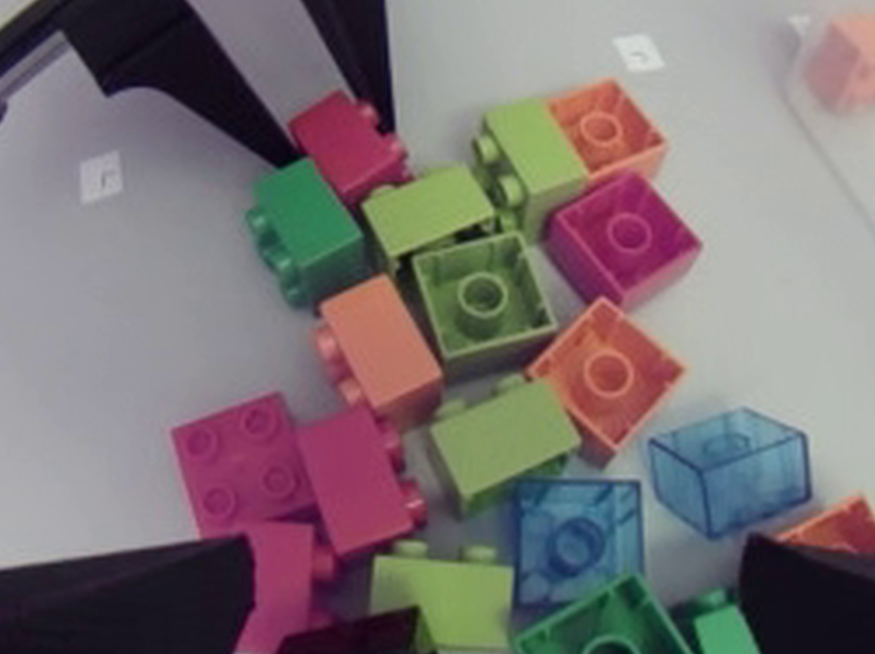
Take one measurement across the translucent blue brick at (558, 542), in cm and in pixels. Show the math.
Physical size ~ 3.2 cm
Endpoints: (512, 542), (642, 542)
Size in the image = 642 - 512 = 130 px
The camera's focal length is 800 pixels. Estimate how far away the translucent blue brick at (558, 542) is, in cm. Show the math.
Distance = focal length * physical size / size in the image = 800 * 3.2 / 130 = 19.7 cm
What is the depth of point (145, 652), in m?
0.064
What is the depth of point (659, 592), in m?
0.206
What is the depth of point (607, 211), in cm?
23.2
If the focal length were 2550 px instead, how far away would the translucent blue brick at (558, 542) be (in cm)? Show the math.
Distance = focal length * physical size / size in the image = 2550 * 3.2 / 130 = 62.8 cm
